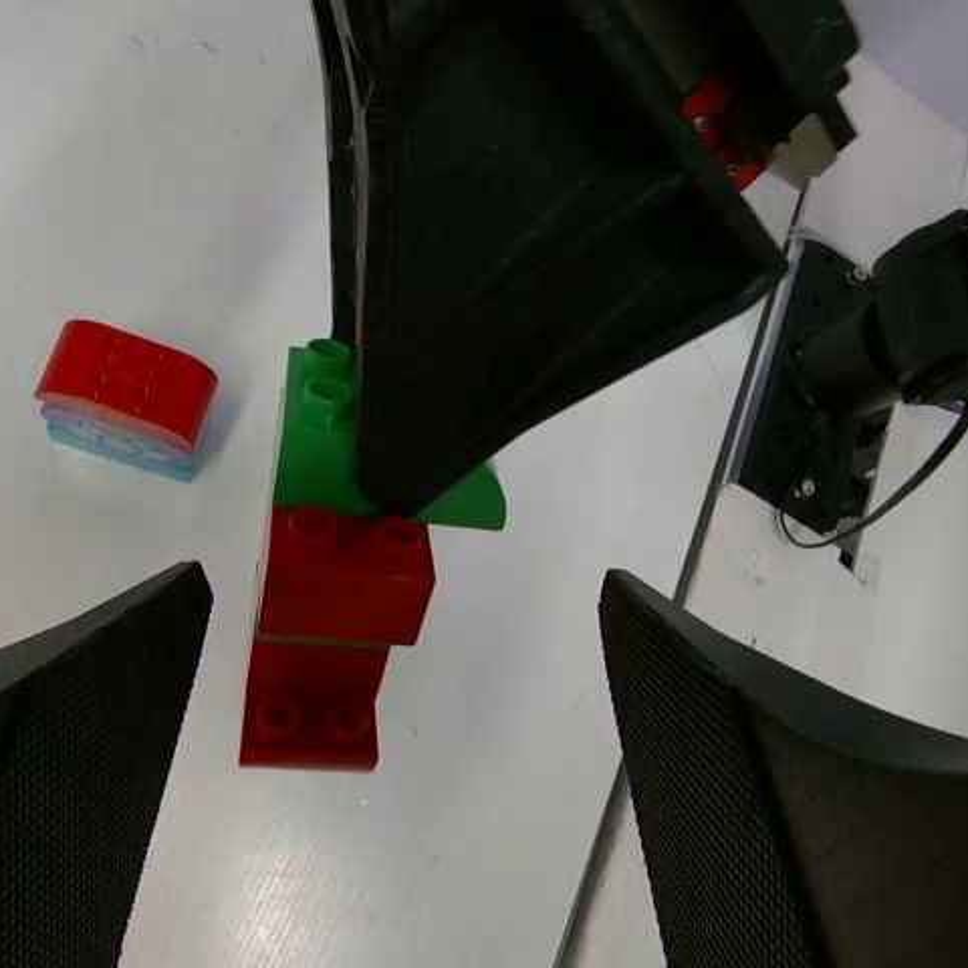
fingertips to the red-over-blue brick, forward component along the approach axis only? 0.132 meters or so.
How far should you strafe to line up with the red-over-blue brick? Just about 0.109 meters to the left.
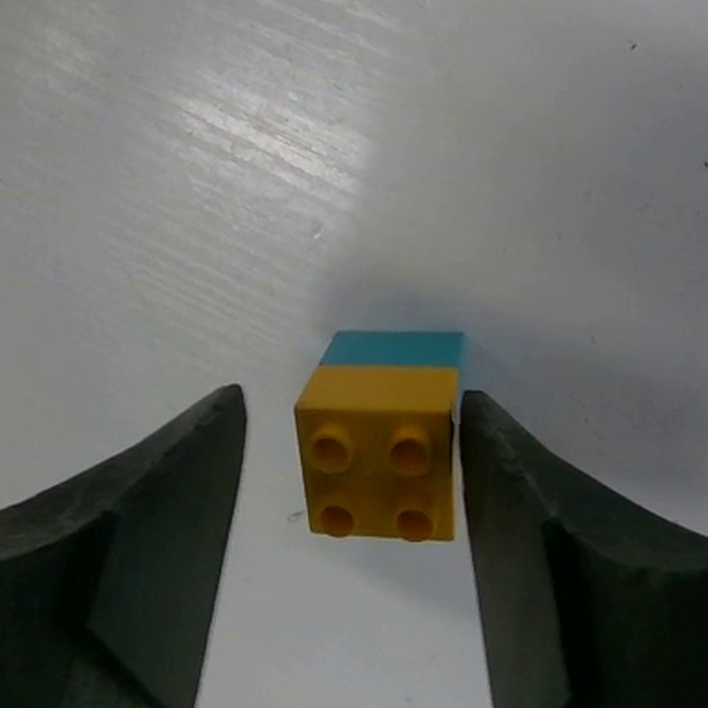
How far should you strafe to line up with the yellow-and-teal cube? Just about 0.006 meters to the right.
